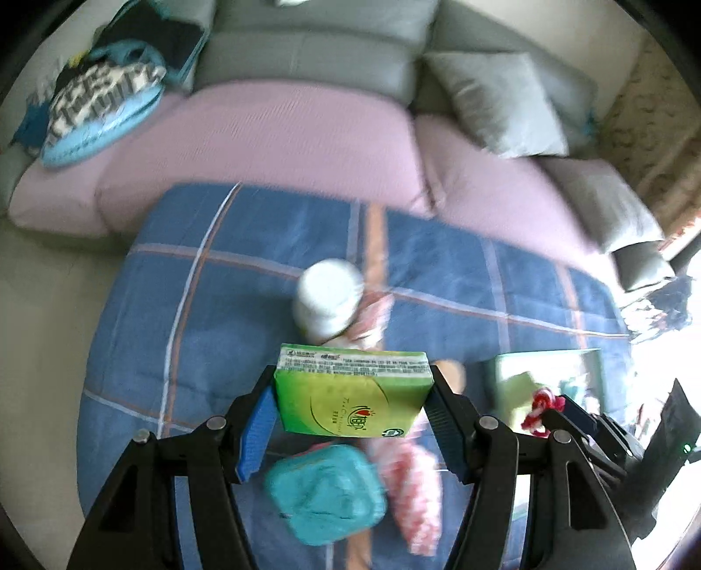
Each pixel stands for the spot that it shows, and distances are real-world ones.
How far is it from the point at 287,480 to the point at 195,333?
190 millimetres

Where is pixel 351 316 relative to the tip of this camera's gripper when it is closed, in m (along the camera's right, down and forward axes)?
(0.002, -0.020, 0.128)

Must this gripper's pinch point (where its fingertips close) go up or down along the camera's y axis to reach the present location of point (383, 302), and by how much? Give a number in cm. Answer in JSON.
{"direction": "up", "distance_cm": 3.4}

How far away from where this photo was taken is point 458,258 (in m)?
0.391

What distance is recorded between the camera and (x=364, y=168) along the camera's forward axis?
46.4 cm

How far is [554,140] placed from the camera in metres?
0.558

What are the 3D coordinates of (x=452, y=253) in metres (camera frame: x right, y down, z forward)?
(0.160, -0.075, 0.393)

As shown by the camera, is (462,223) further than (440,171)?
No

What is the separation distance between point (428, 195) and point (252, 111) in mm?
466

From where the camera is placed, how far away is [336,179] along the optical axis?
439mm

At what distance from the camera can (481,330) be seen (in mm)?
346

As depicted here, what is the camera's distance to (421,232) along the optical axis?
40.0 cm

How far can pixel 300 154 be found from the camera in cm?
44.8

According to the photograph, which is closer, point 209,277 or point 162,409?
point 162,409

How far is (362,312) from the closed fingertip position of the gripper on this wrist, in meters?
0.129

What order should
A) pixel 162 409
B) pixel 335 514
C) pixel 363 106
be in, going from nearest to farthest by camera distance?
pixel 335 514
pixel 162 409
pixel 363 106

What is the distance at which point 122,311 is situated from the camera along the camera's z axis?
25.5 centimetres

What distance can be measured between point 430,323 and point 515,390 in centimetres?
14.4

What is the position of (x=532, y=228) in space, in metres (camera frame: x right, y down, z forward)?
(0.415, -0.166, 0.490)

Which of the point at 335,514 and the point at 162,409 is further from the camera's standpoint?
the point at 162,409

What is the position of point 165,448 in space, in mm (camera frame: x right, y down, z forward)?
(-57, 46, 60)

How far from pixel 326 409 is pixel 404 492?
0.178 metres

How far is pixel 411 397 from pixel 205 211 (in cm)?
38.6

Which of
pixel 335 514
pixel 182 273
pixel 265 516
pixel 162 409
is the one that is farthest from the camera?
pixel 182 273

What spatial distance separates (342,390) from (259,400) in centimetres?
3.2

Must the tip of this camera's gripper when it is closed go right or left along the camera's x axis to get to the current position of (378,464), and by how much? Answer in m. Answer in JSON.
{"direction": "right", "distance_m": 0.027}

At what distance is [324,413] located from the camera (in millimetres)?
106
